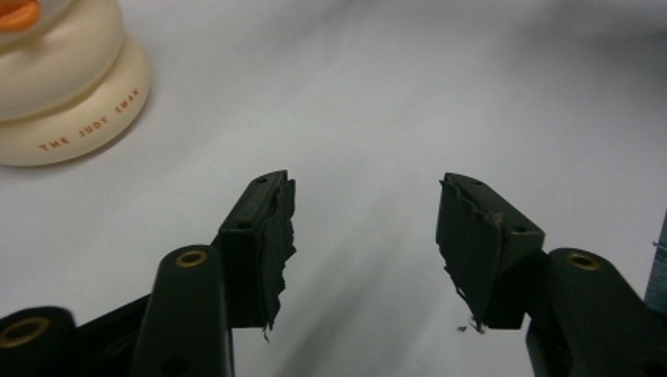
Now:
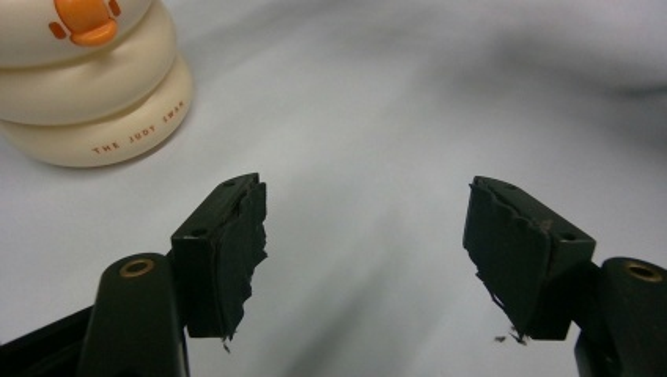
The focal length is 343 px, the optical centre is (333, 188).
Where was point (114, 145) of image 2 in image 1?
[62, 140]
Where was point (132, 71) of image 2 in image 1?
[71, 58]
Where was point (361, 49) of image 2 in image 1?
[332, 24]
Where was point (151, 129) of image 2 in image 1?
[103, 121]
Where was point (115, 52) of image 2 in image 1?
[48, 37]
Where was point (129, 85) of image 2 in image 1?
[70, 74]
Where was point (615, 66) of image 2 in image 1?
[600, 31]
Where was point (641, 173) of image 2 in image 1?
[624, 143]
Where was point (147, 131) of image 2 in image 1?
[98, 123]
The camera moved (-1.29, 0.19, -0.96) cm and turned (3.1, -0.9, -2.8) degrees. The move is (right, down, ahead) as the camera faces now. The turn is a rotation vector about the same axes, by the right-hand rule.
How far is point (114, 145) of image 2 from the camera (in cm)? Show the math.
In image 1: (62, 140)
Lens distortion: small
With the camera's turn undone = (62, 140) rotated by (-3.1, 0.9, 2.8) degrees = (75, 146)
Shift in x = 75 - 114 = -39 px
Pixels from centre = 75 - 333 = -258 px
Depth = (focal length * move right - pixels from centre * move ahead) / shift = (343 * (-1.29) - (-258) * (-0.96)) / (-39) = (-442.47 - 247.68) / (-39) = -690.15 / (-39) = 17.7 cm
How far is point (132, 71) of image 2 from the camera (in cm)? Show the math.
In image 1: (71, 58)
Lens distortion: small
With the camera's turn undone = (71, 58) rotated by (-3.1, 0.9, 2.8) degrees = (90, 68)
Shift in x = 90 - 132 = -42 px
Pixels from centre = 90 - 333 = -243 px
Depth = (focal length * move right - pixels from centre * move ahead) / shift = (343 * (-1.29) - (-243) * (-0.96)) / (-42) = (-442.47 - 233.28) / (-42) = -675.75 / (-42) = 16.1 cm
